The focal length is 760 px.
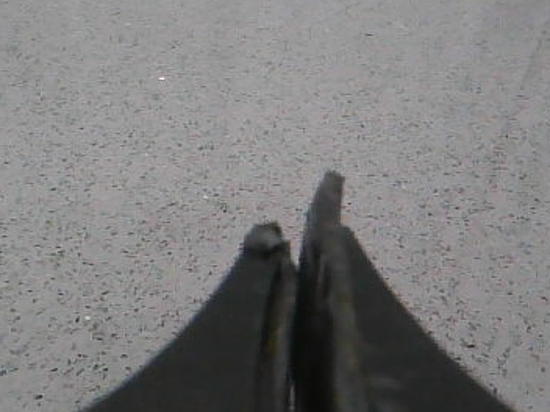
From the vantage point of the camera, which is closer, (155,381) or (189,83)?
(155,381)

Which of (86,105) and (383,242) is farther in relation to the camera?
(86,105)

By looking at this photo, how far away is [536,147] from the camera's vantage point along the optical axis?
19.10 inches

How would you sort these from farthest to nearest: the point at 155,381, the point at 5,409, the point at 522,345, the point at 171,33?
the point at 171,33
the point at 522,345
the point at 5,409
the point at 155,381

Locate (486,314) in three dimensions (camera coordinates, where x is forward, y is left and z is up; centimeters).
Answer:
(36.4, -9.9, -5.0)

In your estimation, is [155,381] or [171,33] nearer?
[155,381]

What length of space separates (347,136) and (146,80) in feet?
0.515

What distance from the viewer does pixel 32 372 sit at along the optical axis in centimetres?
33.5

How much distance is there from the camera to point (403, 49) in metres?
0.604

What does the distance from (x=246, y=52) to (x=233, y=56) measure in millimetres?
14

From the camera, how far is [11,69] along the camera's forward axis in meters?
0.555

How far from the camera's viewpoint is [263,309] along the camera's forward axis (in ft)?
0.299

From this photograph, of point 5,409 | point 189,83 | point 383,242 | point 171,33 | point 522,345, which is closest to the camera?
point 5,409

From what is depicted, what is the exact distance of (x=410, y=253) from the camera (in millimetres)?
398

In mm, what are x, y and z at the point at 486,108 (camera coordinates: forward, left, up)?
(526, -148, 68)

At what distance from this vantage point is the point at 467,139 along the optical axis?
0.490 m

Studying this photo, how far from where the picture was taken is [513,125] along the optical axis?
19.94 inches

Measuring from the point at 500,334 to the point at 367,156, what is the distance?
0.154 metres

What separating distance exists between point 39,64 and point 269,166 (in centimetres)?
21.3

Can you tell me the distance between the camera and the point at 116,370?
336 mm

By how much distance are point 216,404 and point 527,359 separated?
11.86 inches

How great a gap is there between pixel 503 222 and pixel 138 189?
0.671 feet

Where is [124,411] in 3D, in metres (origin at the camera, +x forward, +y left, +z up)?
(0.069, 0.013, -0.017)
